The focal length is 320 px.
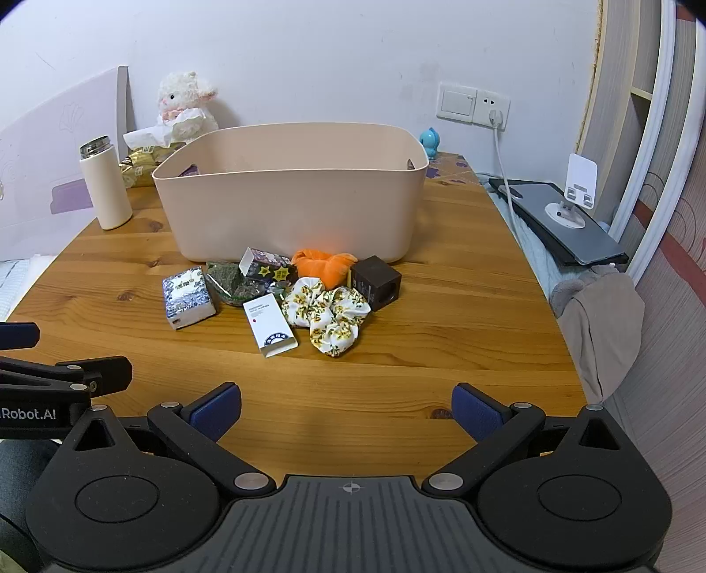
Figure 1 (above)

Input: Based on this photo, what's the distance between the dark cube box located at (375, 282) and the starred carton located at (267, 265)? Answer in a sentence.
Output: The 3D distance between the dark cube box located at (375, 282) and the starred carton located at (267, 265) comes to 4.2 in.
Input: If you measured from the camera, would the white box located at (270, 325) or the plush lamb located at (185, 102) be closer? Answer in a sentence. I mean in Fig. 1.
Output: In the depth comparison of the white box located at (270, 325) and the plush lamb located at (185, 102), the closer one is the white box.
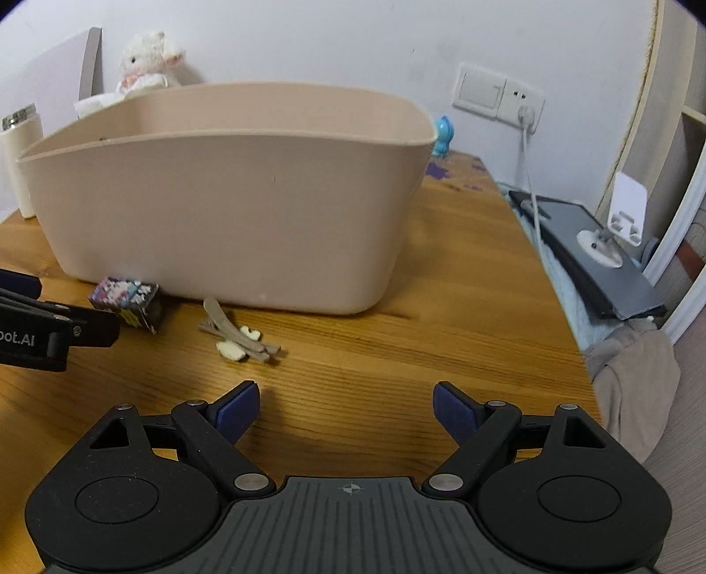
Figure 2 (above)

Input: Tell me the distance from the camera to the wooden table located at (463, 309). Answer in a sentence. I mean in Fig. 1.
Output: Looking through the camera, the wooden table located at (463, 309) is about 12.9 in away.
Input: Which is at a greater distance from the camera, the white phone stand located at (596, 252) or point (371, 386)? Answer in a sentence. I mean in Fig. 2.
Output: Between the white phone stand located at (596, 252) and point (371, 386), the greater distance from the camera belongs to the white phone stand located at (596, 252).
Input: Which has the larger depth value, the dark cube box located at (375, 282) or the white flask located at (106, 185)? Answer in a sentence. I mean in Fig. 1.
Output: Of the dark cube box located at (375, 282) and the white flask located at (106, 185), the more remote from the camera is the white flask.
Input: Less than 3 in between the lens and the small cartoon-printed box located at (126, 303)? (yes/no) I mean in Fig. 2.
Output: No.
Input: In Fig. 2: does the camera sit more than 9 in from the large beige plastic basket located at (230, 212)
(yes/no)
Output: No.
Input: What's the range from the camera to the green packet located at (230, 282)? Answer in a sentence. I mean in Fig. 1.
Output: The distance from the camera to the green packet located at (230, 282) is 12.2 in.
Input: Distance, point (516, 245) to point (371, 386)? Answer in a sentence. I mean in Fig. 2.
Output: Measured in 3D, the distance from point (516, 245) to point (371, 386) is 9.8 in.
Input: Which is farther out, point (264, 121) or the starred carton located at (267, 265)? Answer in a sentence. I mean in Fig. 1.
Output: Of point (264, 121) and the starred carton located at (267, 265), the camera is farther from point (264, 121).
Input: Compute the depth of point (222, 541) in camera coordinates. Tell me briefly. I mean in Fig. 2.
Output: Point (222, 541) appears at a camera distance of 1.6 in.
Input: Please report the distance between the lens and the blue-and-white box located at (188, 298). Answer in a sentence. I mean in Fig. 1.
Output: The z-distance from the camera to the blue-and-white box located at (188, 298) is 11.7 in.
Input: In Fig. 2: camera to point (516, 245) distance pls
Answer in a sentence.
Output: Seen from the camera, point (516, 245) lies at a depth of 12.8 in.
